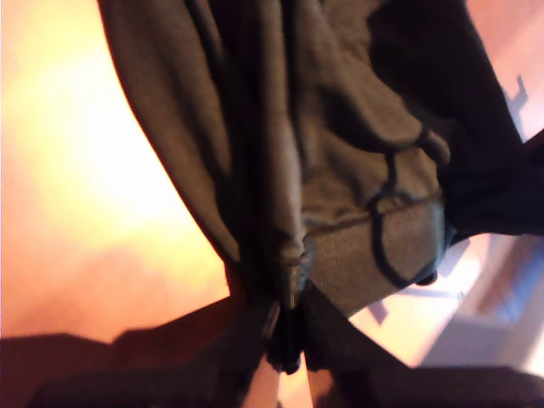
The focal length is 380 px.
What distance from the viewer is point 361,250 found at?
15.6 centimetres

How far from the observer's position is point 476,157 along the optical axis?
0.177 meters

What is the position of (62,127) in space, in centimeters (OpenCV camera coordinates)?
(-5.5, -2.1, 9.7)

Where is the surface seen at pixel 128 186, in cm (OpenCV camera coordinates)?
(-4.2, -0.7, 10.5)

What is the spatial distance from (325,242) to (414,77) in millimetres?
85

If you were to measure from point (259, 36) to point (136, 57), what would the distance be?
0.038m

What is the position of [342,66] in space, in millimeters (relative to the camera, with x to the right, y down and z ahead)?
(23, -54, 143)

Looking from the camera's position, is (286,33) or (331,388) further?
(286,33)

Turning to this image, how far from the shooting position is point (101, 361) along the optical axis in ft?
0.346

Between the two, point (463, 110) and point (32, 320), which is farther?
point (463, 110)

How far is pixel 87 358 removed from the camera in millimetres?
103

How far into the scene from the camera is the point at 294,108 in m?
0.135

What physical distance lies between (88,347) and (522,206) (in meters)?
0.171

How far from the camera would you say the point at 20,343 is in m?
0.095

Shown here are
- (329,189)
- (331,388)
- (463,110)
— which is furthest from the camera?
(463,110)

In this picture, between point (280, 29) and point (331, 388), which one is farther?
point (280, 29)

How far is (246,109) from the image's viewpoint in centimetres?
12.4

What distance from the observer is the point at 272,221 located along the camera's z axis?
0.415ft

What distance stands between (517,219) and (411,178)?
49 millimetres

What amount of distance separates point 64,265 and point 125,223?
0.059ft

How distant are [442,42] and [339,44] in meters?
0.057

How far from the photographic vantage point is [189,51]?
110mm

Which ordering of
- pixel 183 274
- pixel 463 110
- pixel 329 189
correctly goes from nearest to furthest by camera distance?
pixel 183 274 → pixel 329 189 → pixel 463 110
